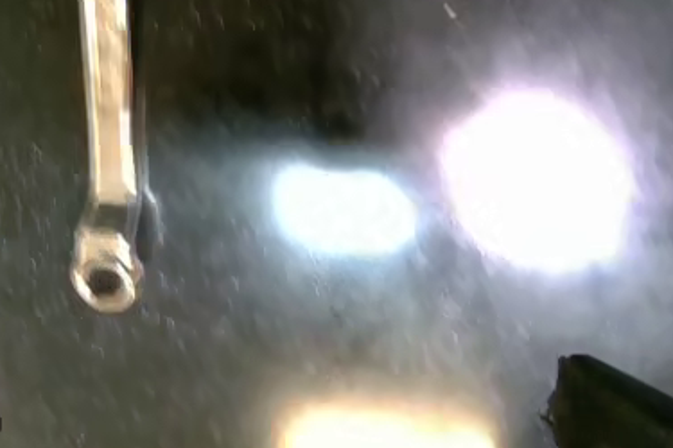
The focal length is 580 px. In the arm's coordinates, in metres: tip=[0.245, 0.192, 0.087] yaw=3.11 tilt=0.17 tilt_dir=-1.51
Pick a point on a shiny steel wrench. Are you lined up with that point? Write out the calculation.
Shiny steel wrench: at (104, 267)
Spot straight below the gripper: (282, 223)
Offset right in the picture ≈ -0.051 m
Offset up in the picture ≈ -0.011 m
Picture right, in the arm's axes = (cos(yaw), sin(yaw)) = (cos(3.11), sin(3.11)) = (-1.000, 0.032)
Picture up, in the arm's axes = (-sin(yaw), cos(yaw)) = (-0.032, -1.000)
Move = offset right × picture right + offset up × picture up = -0.051 × (-1.000, 0.032) + (-0.011) × (-0.032, -1.000) = (0.051, 0.009) m
Goal = tip + move = (0.245, 0.192) + (0.051, 0.009) = (0.296, 0.201) m
Length of the move = √(0.051² + 0.009²) = 0.052 m
Lined up (within 0.02 m)? 0.052 ≥ 0.02, so no
